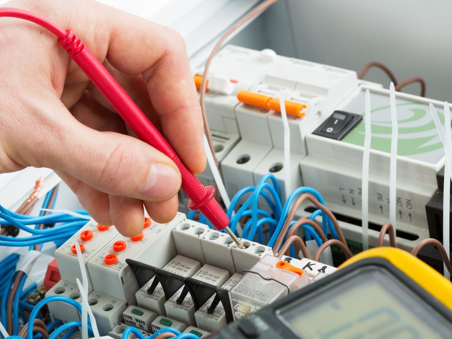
The red plastic component at pixel (51, 275) has a depth from the camera of 18.8 in.
